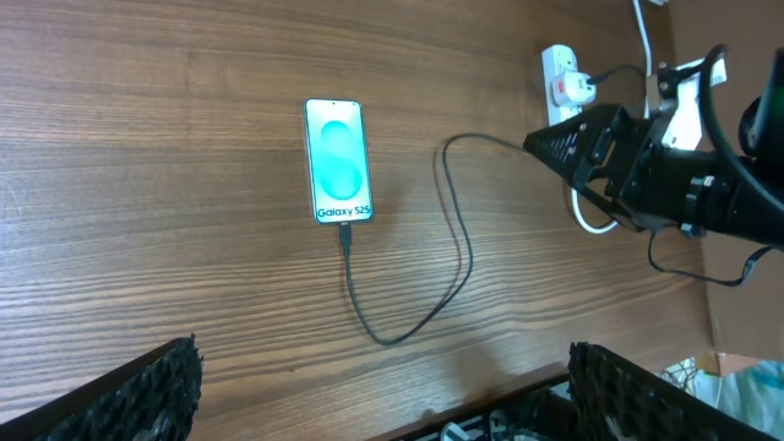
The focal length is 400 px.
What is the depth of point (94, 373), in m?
0.35
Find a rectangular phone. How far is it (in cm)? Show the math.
Position in the image: (333, 115)
Endpoints: (332, 99), (344, 220)
Apparent size = sqrt((344 - 332)**2 + (220 - 99)**2) = 122 px
Actual size ~ 14.3 cm
Depth = focal length * actual size / apparent size = 400 * 14.3 / 122 = 46.9 cm
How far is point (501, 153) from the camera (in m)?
0.59
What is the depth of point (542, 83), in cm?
65.1
